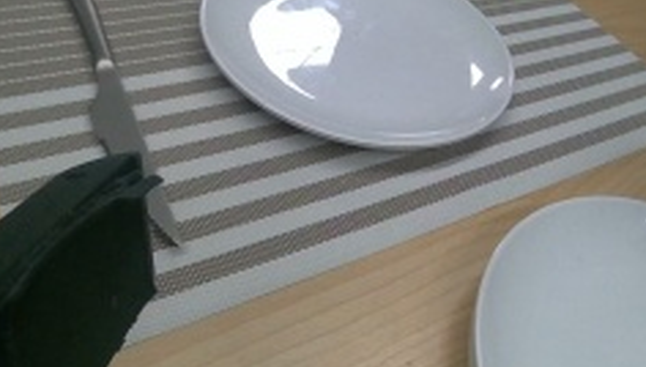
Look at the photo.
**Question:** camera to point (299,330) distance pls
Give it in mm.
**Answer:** 253

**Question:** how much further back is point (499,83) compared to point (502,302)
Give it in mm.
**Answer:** 111

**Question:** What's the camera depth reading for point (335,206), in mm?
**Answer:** 299

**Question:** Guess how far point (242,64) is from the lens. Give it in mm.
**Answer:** 338

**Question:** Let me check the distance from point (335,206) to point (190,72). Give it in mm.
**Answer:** 119

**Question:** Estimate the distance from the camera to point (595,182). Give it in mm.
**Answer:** 351

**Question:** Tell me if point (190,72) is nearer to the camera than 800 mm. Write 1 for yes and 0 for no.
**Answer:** 1

